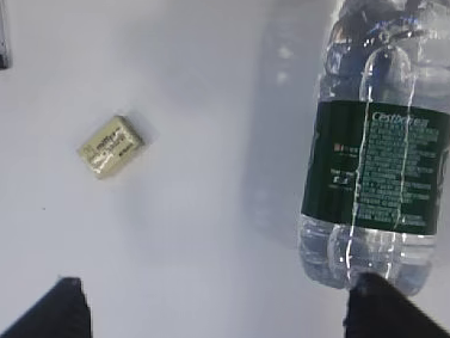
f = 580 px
To reach the eraser, what x, y, z offset in cm should be added to the fingertip position? Axes are the camera's: x right, y down, z forward.
[-5.8, -3.8, 20.5]
